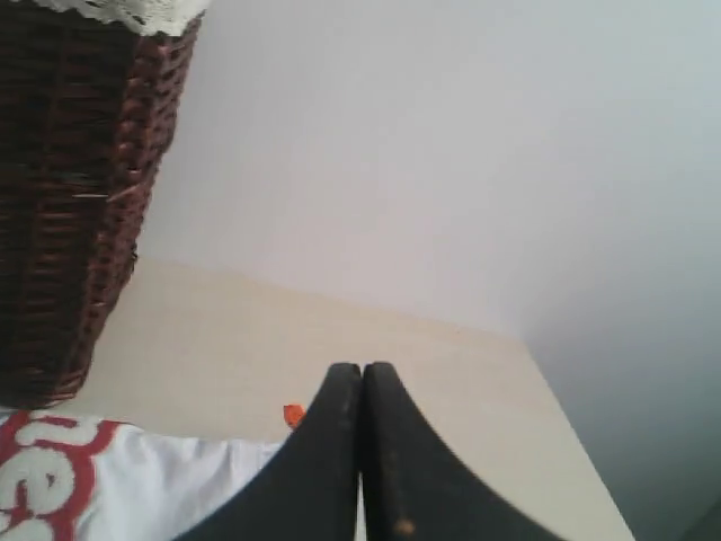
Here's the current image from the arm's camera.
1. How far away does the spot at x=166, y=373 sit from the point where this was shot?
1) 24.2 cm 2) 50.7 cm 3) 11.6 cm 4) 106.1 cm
2)
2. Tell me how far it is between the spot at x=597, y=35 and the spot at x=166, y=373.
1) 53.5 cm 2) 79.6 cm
1)
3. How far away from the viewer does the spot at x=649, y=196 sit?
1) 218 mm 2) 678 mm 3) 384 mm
2)
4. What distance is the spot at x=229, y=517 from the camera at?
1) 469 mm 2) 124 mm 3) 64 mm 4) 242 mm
3)
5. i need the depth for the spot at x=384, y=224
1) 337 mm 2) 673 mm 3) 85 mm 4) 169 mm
2)
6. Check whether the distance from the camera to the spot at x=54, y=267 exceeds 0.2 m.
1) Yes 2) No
1)
